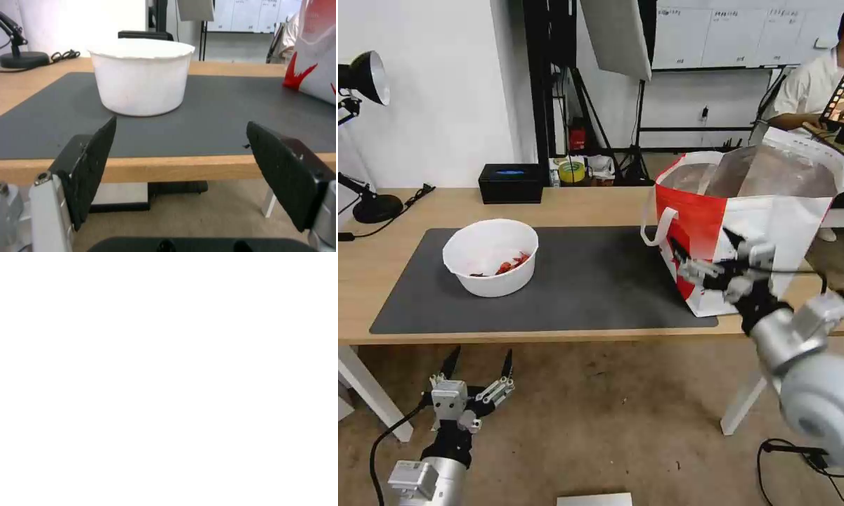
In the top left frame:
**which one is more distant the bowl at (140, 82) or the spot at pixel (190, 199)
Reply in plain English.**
Checking the bowl at (140, 82) against the spot at pixel (190, 199), the farther from the camera turns out to be the spot at pixel (190, 199).

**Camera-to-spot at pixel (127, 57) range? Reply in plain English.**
From the viewpoint of this photo, the spot at pixel (127, 57) is 28.1 centimeters away.

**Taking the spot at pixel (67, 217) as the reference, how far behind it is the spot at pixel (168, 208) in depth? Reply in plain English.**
Along the viewing axis, the spot at pixel (168, 208) lies beyond the spot at pixel (67, 217) by 111.1 centimeters.

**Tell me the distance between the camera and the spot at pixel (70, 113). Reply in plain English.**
From the look of it, the spot at pixel (70, 113) is 33.9 centimeters from the camera.

